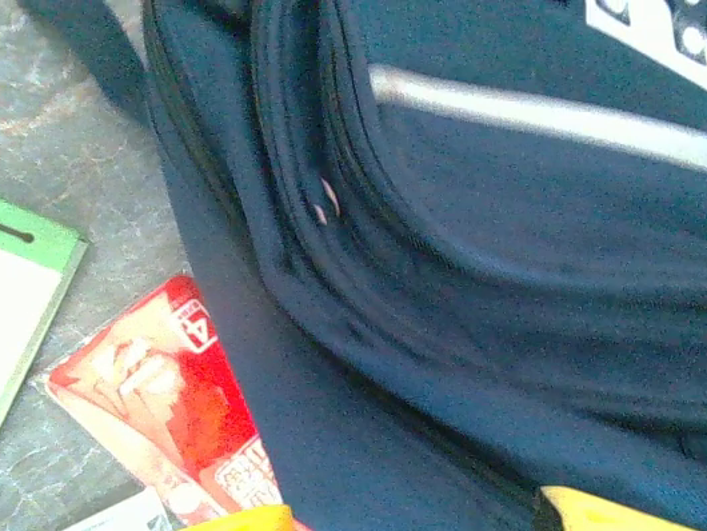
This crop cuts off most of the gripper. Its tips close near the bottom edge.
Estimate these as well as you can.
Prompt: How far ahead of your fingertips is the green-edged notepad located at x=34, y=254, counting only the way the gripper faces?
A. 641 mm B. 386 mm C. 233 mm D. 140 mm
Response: D.

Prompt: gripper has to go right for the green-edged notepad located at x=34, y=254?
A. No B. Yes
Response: A.

